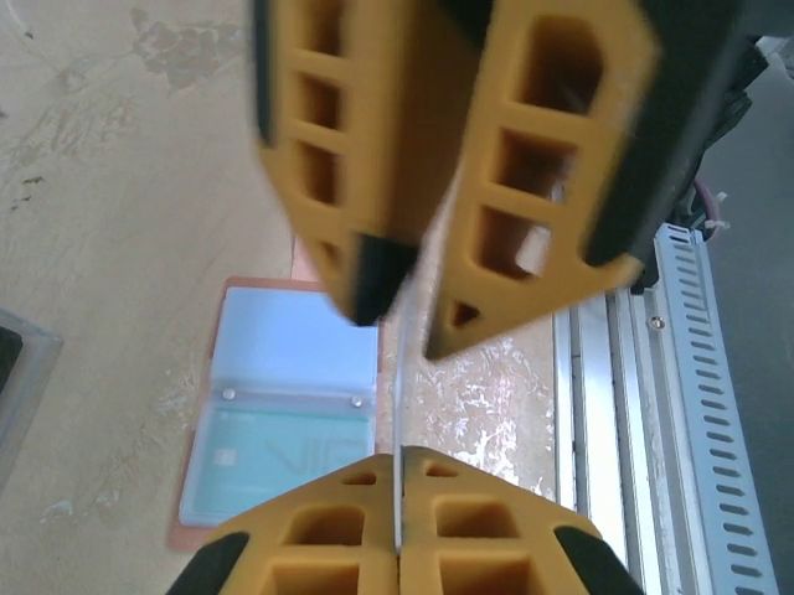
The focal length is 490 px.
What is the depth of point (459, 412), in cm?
29.7
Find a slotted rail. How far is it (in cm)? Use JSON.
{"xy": [695, 372], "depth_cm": 33.5}
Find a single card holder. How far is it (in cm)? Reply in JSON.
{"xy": [298, 340], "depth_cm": 29.9}
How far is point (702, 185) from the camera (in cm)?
42.3
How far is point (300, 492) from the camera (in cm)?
7.4
